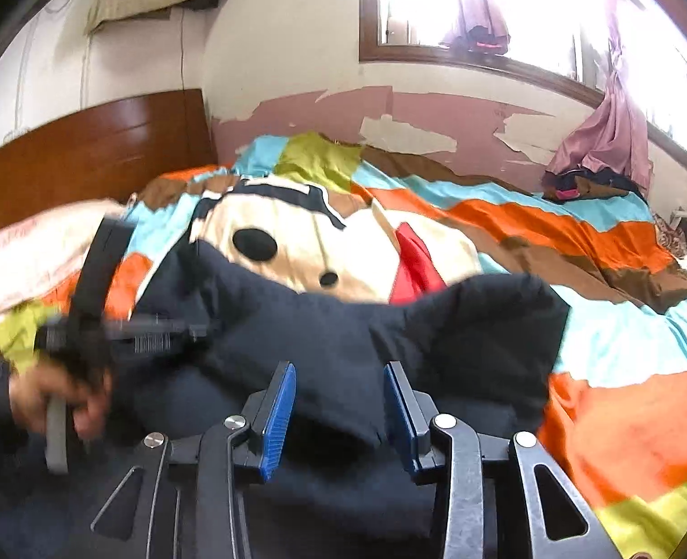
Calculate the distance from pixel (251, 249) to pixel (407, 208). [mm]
351 mm
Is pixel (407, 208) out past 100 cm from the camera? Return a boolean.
false
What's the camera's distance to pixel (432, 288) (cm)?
34.6 cm
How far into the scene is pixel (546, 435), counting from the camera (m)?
0.174 m
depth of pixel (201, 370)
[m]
0.210 m
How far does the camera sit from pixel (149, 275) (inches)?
17.5 in
